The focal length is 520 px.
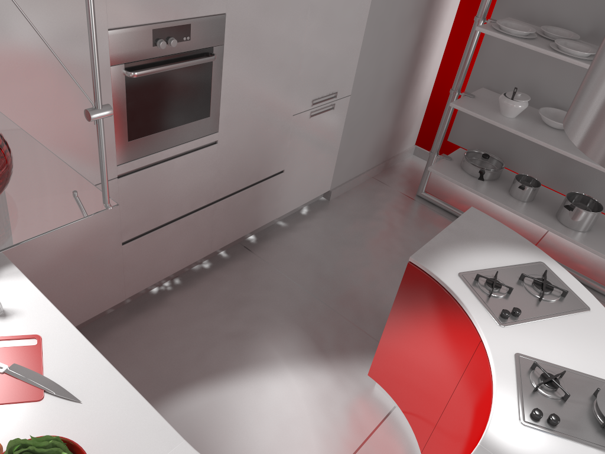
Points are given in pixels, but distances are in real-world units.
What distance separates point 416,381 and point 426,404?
11 centimetres

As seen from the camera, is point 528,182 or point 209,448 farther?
point 528,182

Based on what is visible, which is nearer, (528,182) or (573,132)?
(573,132)

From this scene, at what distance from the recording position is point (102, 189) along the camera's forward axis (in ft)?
2.99

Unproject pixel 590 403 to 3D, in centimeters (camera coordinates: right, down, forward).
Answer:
(93, 57, 170)

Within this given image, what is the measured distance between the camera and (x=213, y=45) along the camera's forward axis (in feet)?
7.89

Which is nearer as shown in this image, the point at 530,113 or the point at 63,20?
the point at 63,20

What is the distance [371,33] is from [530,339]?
225 cm

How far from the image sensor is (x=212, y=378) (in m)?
2.60

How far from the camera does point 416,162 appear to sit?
15.7 feet

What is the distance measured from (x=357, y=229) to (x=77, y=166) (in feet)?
7.02

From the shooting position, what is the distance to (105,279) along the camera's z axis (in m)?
2.61

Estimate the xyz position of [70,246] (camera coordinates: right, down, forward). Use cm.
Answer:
(-104, 9, 234)

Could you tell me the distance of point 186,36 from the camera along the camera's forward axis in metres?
2.26

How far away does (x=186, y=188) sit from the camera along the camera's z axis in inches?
108

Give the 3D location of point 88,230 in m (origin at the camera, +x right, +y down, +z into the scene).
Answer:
(-0.97, 0.01, 2.37)

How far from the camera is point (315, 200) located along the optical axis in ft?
13.2

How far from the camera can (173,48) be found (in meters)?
2.24

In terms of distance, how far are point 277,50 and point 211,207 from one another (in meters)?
0.93

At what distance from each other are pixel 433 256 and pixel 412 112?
2541 mm

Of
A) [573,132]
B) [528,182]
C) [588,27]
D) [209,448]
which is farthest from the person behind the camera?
[528,182]

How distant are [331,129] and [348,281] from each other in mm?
1045

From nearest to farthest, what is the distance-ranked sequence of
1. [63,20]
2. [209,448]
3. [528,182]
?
1. [63,20]
2. [209,448]
3. [528,182]
